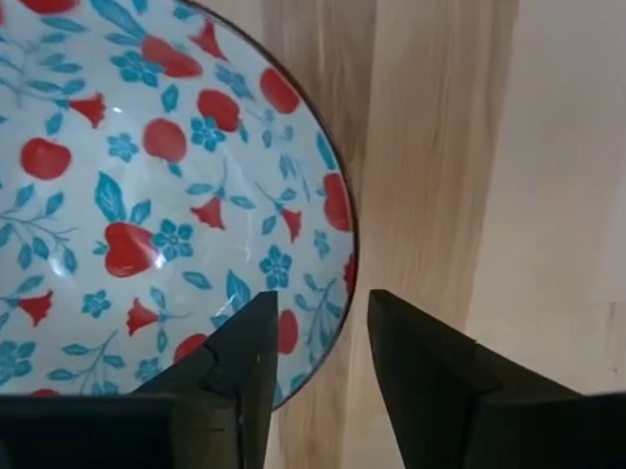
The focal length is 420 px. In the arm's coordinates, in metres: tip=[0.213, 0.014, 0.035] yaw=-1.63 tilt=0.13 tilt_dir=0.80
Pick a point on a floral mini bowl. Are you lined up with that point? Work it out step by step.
Floral mini bowl: pixel (110, 193)
Going straight down, the gripper lands at: (327, 312)
Error right in the picture ~ -0.075 m
Error up in the picture ~ 0.026 m
Picture right, in the arm's axes = (cos(yaw), sin(yaw)) = (cos(-1.63), sin(-1.63)) = (-0.059, -0.998)
Picture up, in the arm's axes = (-sin(yaw), cos(yaw)) = (0.998, -0.059)
Move = error right * picture right + error up * picture up = -0.075 * (-0.059, -0.998) + 0.026 * (0.998, -0.059) = (0.030, 0.073) m
New position = tip + move = (0.213, 0.014) + (0.030, 0.073) = (0.243, 0.087) m
Length of the move = sqrt(0.030**2 + 0.073**2) = 0.079 m
Lined up (within 0.02 m)? 0.079 >= 0.02, so no
